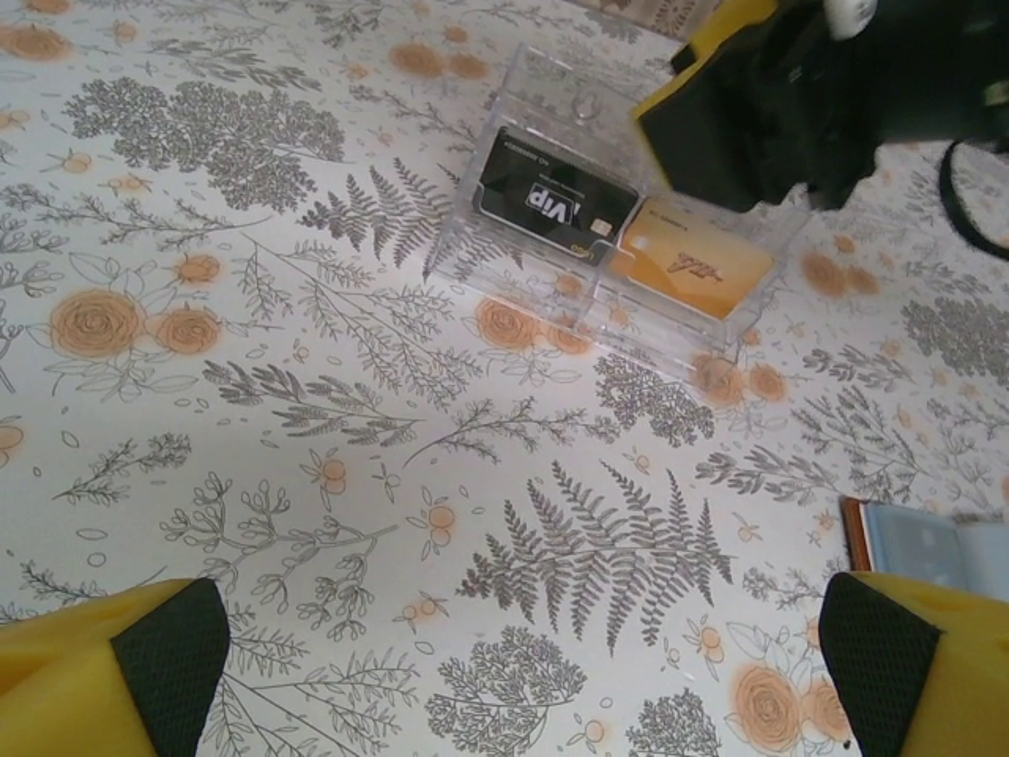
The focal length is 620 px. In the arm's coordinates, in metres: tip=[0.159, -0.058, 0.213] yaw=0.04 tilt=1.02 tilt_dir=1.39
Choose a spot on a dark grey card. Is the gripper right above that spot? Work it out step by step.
Dark grey card: at (546, 194)
Spot straight below the gripper: (361, 687)
Offset right in the image ≈ 0.071 m
Offset up in the image ≈ 0.257 m
Image right, in the arm's axes = (cos(yaw), sin(yaw)) = (cos(0.04), sin(0.04)) = (0.999, 0.040)
Image up, in the arm's axes = (-sin(yaw), cos(yaw)) = (-0.040, 0.999)
Move = offset right × image right + offset up × image up = 0.071 × (0.999, 0.040) + 0.257 × (-0.040, 0.999) = (0.061, 0.260) m
New position = tip + move = (0.159, -0.058) + (0.061, 0.260) = (0.220, 0.202) m
Distance to move = √(0.061² + 0.260²) = 0.267 m
Lined up (within 0.02 m)? 0.267 ≥ 0.02, so no
